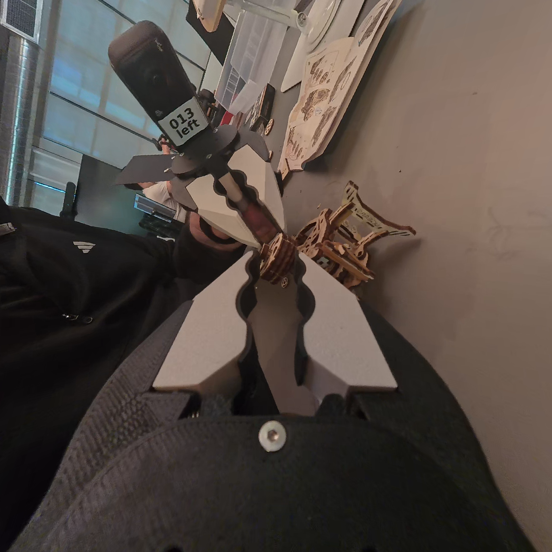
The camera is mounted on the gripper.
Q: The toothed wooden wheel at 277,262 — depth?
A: Depth: 5.4 inches.
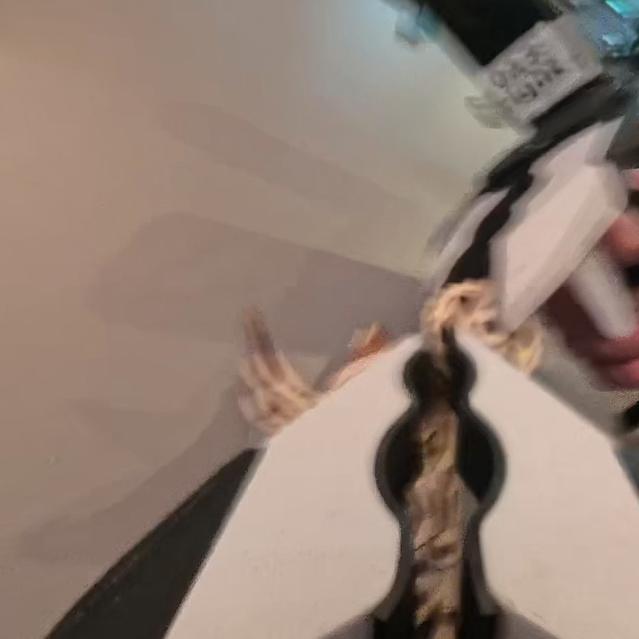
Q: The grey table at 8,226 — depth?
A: Depth: 8.8 inches.
